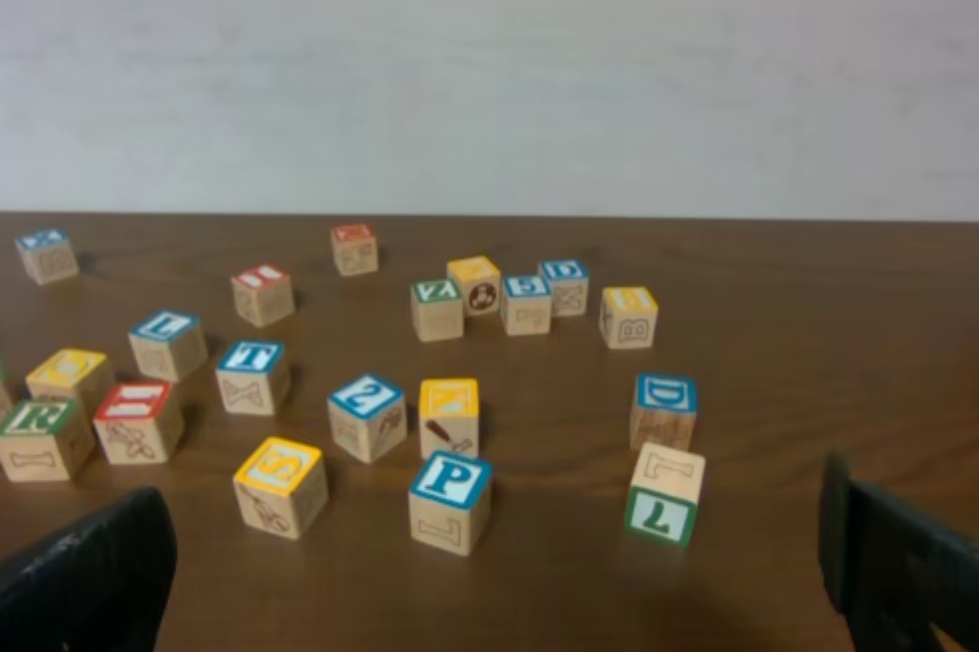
how much further forward from the gripper tips to the green-lettered cube seen at [664, 495]

0.159 metres

Compared with the jaws, is the green-lettered cube seen at [664, 495] on the left or the right?

right

